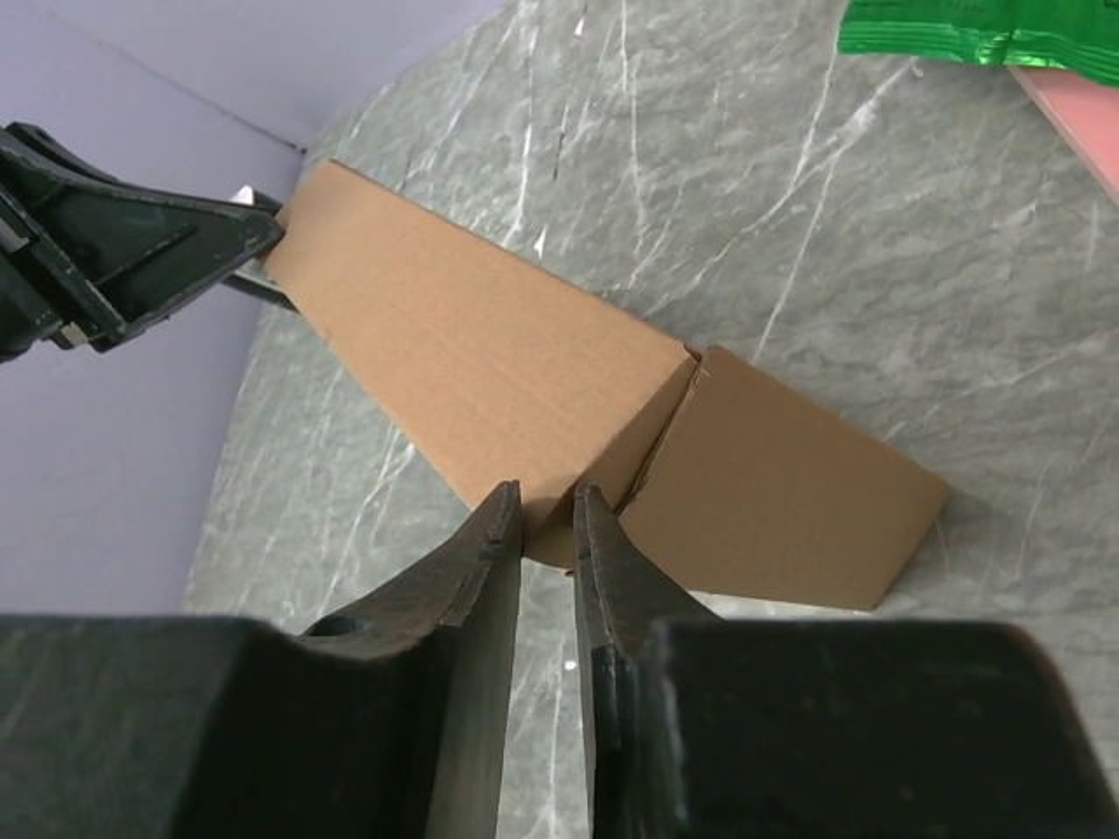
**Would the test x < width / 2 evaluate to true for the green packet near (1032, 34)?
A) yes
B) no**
B) no

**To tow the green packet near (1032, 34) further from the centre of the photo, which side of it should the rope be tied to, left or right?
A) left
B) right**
B) right

